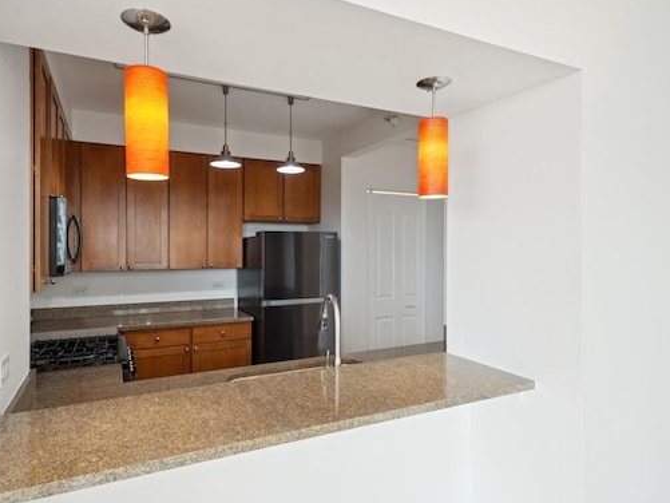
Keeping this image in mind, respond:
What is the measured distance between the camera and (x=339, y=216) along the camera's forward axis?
4.15 meters

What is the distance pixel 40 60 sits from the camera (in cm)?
162

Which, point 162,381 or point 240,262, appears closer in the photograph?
point 162,381

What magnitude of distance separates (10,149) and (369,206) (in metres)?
3.32

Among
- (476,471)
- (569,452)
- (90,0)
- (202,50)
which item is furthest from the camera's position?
(476,471)

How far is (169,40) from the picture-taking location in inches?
46.7

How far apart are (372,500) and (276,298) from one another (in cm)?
225

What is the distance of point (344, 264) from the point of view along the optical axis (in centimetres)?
415

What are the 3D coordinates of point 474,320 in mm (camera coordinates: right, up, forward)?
(580, -290, 1829)

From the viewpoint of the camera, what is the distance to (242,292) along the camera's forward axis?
13.6 ft

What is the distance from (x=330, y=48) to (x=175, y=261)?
2.93m

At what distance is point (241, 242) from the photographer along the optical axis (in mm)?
3987

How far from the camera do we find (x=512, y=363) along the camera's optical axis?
66.0 inches

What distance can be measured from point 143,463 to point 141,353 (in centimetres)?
259

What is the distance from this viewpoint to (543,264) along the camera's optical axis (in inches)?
61.5

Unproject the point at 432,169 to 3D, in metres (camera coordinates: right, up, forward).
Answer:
(0.32, 0.27, 1.43)

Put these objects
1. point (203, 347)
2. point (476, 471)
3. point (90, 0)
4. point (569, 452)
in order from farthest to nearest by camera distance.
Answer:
1. point (203, 347)
2. point (476, 471)
3. point (569, 452)
4. point (90, 0)

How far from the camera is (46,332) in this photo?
2.87 metres

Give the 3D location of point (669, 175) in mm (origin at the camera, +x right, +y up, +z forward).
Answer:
(1264, 287, 1704)

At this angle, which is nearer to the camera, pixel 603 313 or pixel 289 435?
pixel 289 435

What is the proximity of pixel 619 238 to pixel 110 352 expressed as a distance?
8.06 feet

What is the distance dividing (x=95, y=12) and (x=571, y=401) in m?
1.84

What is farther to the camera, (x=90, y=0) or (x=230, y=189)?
(x=230, y=189)
